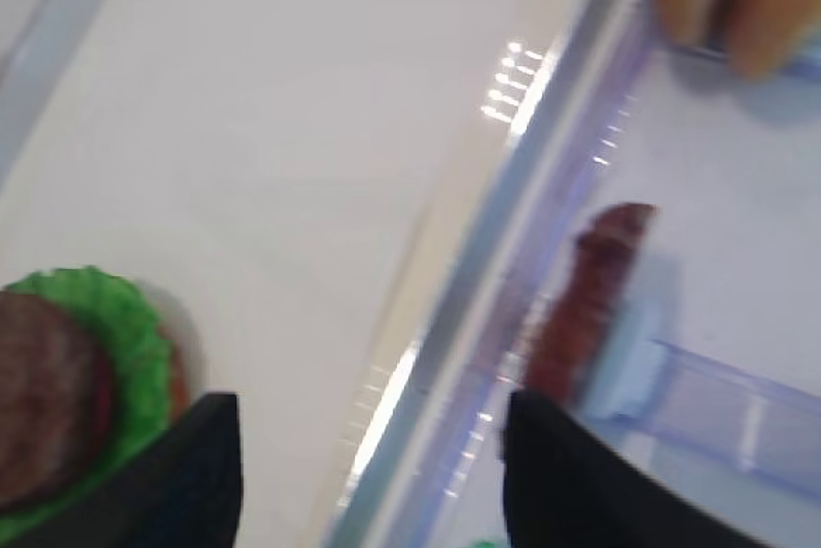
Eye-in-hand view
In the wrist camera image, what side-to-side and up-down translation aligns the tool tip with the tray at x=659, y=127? 11.2 centimeters to the right, then 3.0 centimeters up
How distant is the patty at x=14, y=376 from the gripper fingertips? 19.7 centimeters
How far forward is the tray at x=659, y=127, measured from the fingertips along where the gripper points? 16.9 centimeters
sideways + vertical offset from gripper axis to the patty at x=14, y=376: 13.6 centimeters to the left, then 5.8 centimeters down
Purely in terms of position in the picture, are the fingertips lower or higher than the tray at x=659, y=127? lower
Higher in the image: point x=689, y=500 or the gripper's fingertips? the gripper's fingertips
